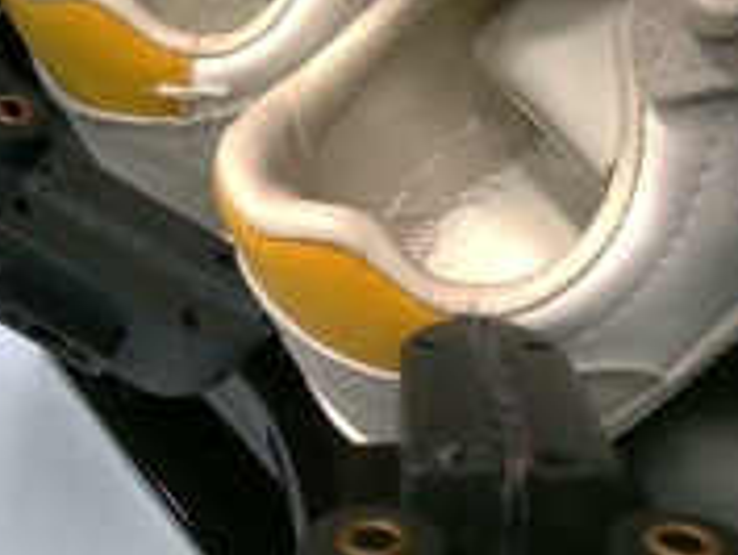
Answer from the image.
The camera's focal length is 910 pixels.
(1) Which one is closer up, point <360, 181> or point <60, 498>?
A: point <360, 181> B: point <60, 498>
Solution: A
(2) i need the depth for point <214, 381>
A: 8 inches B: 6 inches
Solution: B
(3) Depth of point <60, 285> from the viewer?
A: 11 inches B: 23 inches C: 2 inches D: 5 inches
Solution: D
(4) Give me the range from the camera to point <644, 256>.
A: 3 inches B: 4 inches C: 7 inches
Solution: B
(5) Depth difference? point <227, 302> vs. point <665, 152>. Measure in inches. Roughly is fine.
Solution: 1 inch
